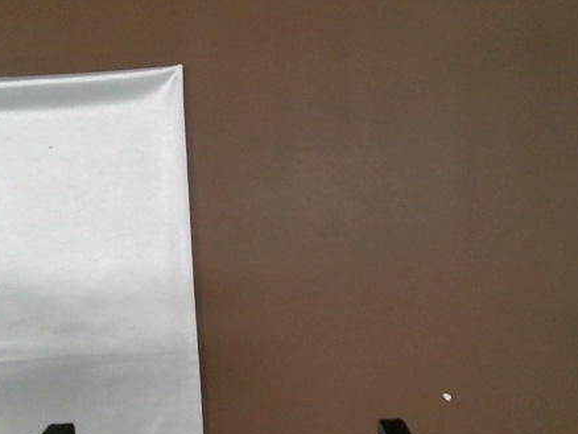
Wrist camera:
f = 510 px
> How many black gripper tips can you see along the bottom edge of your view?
There are two black gripper tips.
> Say the depth of the spot at pixel column 486, row 220.
Roughly 626mm
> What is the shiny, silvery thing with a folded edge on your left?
A piece of cloth
> Work out how far the cloth at column 9, row 227 is from the camera's viewpoint.
Roughly 583mm
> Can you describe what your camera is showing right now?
A shiny silver-grey cloth lies on the left of a plain brown surface, with a tiny white bit at the lower right and two dark gripper tips at the bottom edge.
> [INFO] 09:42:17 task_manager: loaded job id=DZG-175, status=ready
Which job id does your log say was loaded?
The loaded job id is DZG-175.
